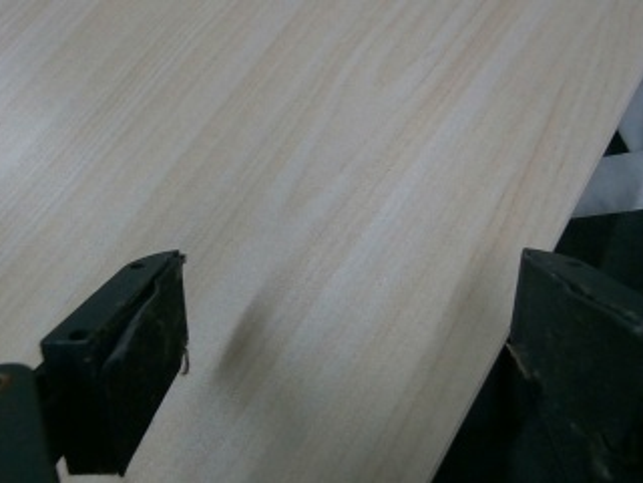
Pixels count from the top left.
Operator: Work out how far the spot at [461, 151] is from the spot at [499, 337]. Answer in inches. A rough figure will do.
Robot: 2in
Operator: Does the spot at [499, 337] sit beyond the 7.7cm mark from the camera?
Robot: Yes
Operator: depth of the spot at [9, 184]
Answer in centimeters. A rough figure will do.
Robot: 15cm
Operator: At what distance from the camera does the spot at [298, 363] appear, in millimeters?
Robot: 112mm
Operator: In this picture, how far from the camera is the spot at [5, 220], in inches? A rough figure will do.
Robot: 6in
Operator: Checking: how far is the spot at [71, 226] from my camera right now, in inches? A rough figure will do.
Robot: 5in
